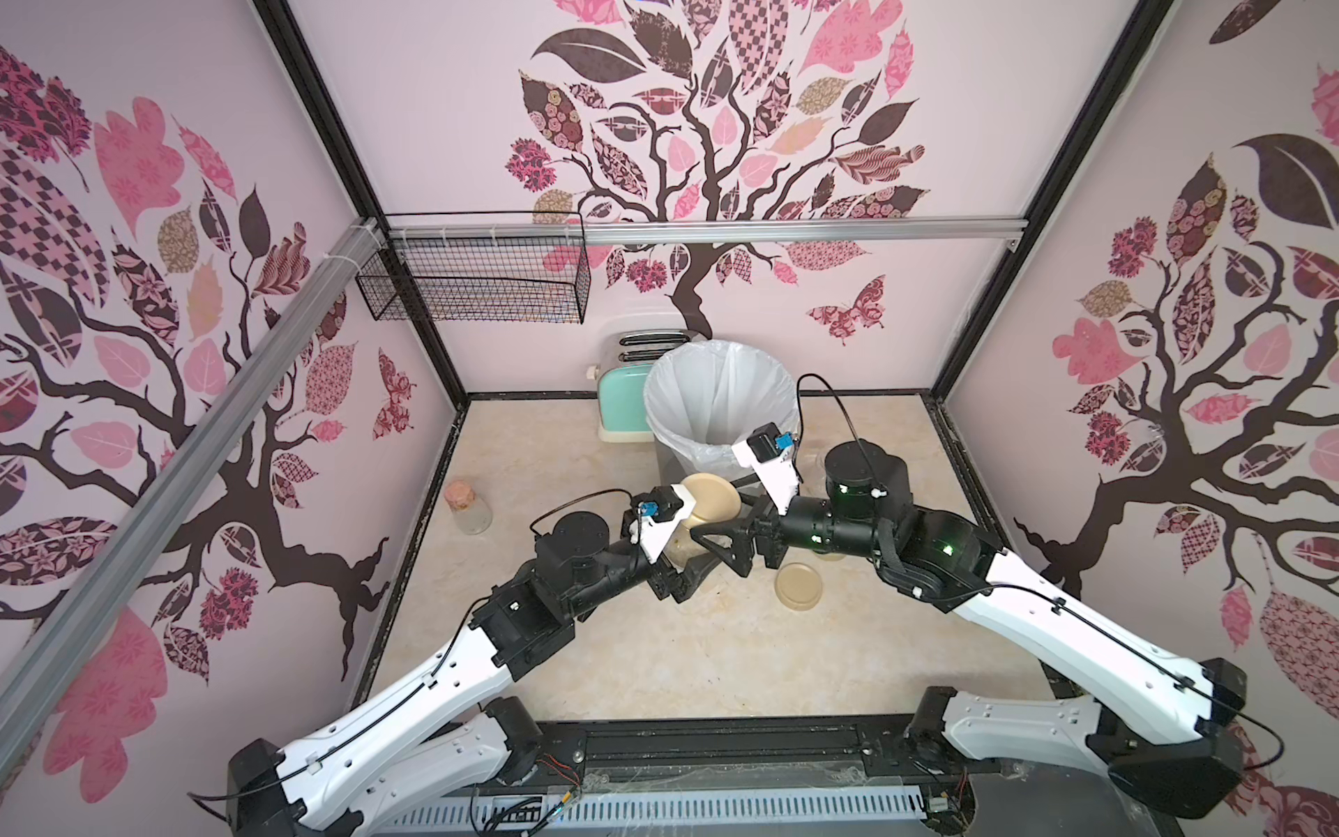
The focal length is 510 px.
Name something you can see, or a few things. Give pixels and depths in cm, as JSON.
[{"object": "mint green toaster", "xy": [622, 381], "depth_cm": 102.5}, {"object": "small jar pink lid", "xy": [470, 510], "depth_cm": 93.8}]
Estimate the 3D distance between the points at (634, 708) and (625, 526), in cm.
35.9
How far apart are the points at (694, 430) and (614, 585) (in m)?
0.50
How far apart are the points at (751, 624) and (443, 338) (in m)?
0.89
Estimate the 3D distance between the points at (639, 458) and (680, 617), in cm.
36.4
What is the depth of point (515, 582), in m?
0.55
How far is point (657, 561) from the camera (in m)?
0.58
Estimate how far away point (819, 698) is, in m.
0.81
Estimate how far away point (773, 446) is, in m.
0.52
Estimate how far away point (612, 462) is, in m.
1.10
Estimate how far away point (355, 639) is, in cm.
87.5
